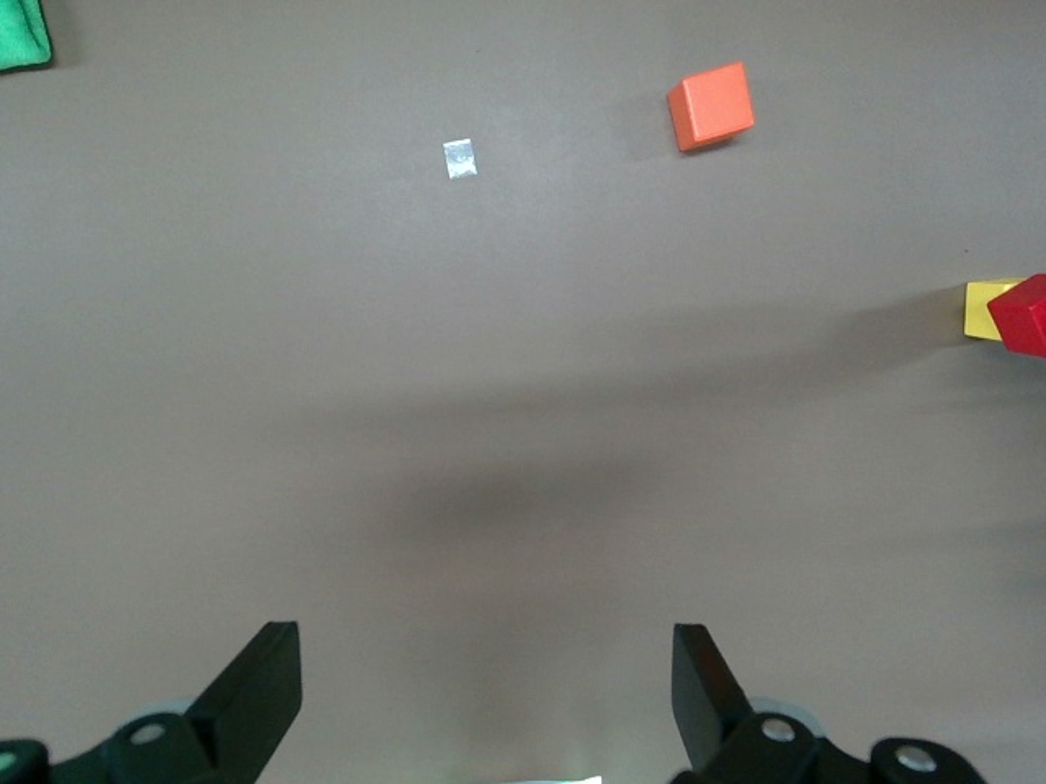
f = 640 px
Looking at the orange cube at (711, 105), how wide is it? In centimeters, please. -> 6.2 centimeters
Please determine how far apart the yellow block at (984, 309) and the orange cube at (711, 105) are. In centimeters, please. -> 31.4 centimeters
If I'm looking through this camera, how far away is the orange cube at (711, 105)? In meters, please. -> 0.492 meters
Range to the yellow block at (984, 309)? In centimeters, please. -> 56.4 centimeters
